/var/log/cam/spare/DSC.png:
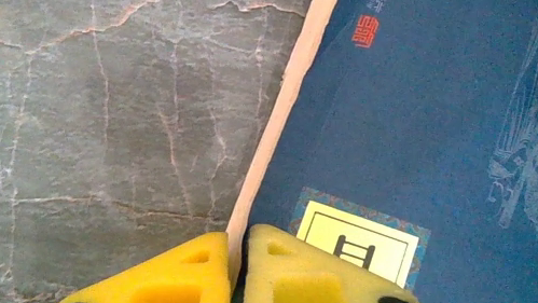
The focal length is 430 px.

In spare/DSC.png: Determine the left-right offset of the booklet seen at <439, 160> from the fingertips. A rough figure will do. Probably 48 millimetres right.
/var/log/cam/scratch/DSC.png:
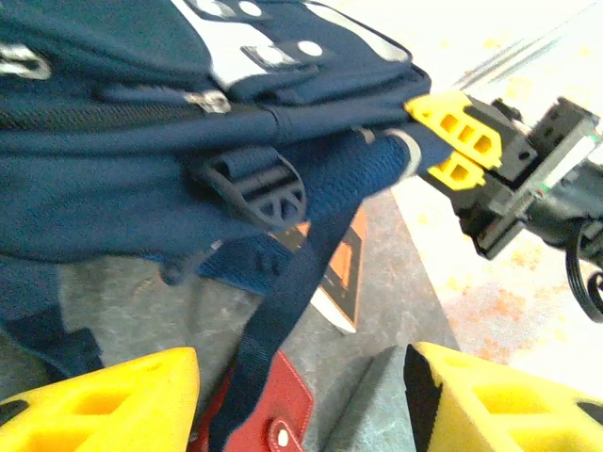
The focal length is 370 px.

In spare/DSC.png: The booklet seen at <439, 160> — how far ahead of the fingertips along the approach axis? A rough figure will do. That'd be 20 millimetres.
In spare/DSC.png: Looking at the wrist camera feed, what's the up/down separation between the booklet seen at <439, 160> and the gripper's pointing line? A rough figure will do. Target offset 11 millimetres up.
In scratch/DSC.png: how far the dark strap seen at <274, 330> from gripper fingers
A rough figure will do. Estimated at 121 millimetres.
